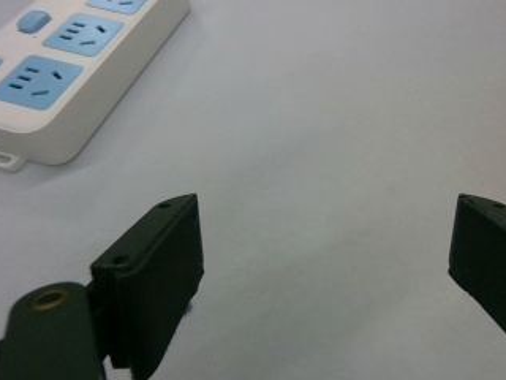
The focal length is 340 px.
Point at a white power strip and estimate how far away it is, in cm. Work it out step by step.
Pixel: (52, 72)
Edge pixels: (10, 23), (115, 105)
Size in the image = √((115 - 10)² + (105 - 23)²) = 133 px
True size ≈ 7.6 cm
Distance from the camera = focal length · true size / size in the image = 340 · 7.6 / 133 = 19.4 cm
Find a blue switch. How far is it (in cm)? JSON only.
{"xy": [35, 19], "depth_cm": 20.3}
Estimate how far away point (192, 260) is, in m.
0.090
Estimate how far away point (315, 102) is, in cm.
21.9
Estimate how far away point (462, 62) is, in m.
0.250
